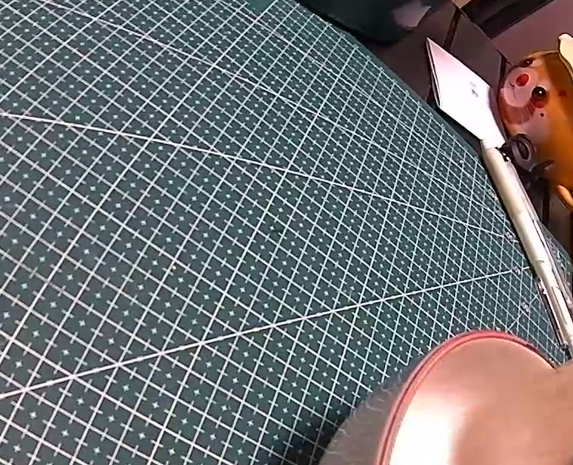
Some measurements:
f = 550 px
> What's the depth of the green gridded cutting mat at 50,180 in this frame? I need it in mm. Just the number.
138
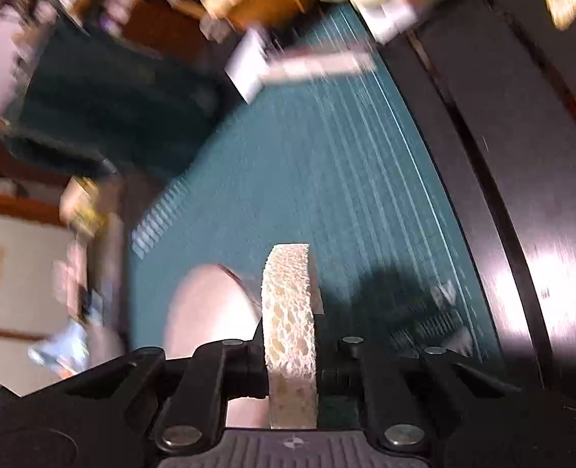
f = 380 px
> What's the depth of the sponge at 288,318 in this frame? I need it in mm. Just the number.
93
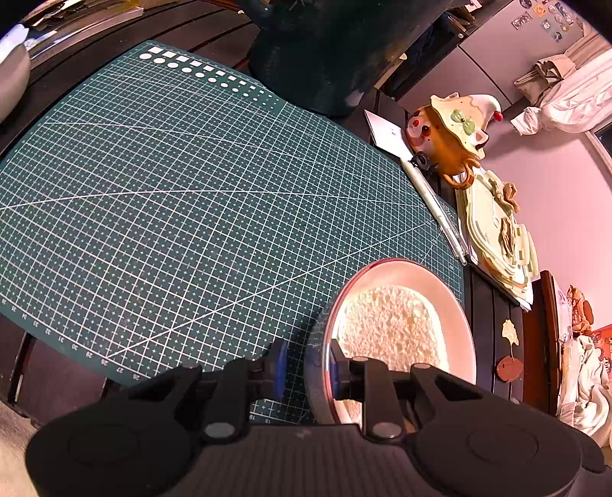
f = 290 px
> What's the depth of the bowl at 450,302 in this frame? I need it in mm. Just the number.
170
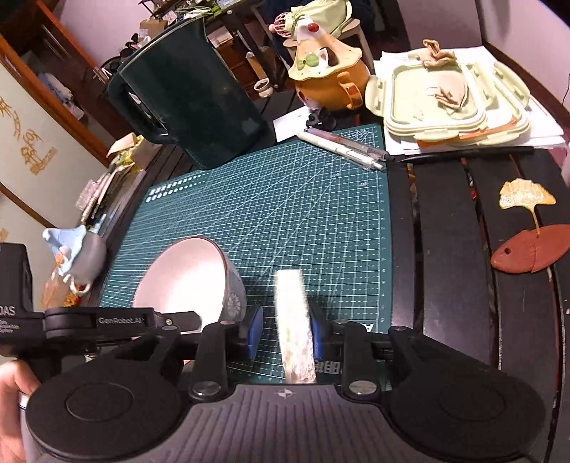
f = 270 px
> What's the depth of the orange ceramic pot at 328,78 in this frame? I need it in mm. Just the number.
289
